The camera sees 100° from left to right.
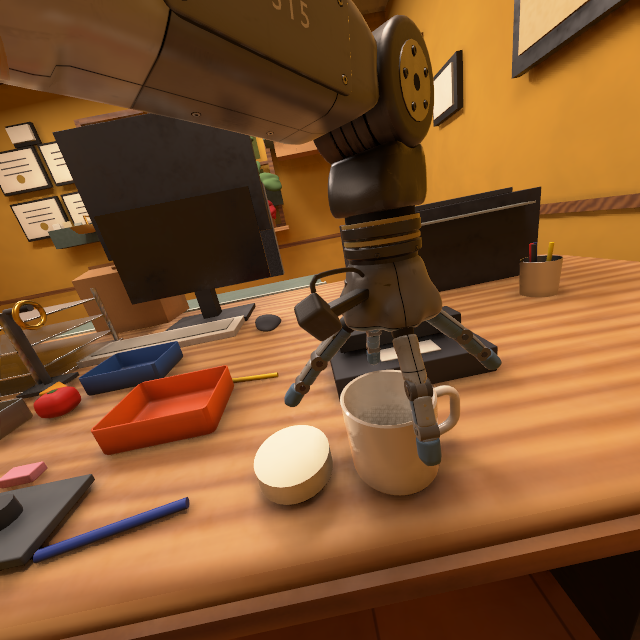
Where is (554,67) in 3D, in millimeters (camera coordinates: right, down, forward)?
(1108, -1193, 1265)

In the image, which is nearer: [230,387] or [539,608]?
[230,387]

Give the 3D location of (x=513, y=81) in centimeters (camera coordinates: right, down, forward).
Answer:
(107.8, -132.8, 149.1)

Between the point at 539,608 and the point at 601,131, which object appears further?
the point at 601,131

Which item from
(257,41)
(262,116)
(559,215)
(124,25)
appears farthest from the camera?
(559,215)

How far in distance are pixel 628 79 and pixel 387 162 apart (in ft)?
5.349

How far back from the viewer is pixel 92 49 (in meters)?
0.076

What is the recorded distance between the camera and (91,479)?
14.19 inches

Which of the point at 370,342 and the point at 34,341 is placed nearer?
the point at 370,342

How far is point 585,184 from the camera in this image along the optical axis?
4.052 feet

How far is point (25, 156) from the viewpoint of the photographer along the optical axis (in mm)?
2888

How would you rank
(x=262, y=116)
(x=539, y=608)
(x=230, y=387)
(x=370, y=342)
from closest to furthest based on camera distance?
1. (x=262, y=116)
2. (x=370, y=342)
3. (x=230, y=387)
4. (x=539, y=608)

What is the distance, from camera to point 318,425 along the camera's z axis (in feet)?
1.289

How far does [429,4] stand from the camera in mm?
2064

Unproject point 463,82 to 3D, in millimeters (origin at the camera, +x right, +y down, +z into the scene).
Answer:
(1005, -1663, 1874)

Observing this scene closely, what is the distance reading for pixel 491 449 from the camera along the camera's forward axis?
0.303 metres

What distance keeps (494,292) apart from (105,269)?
4.968 ft

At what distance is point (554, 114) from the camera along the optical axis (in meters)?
1.308

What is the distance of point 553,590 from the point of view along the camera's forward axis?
709 millimetres

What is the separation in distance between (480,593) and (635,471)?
781 mm

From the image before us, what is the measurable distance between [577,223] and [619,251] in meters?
0.233

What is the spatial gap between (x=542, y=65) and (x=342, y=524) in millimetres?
2092

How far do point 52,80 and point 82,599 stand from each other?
389mm
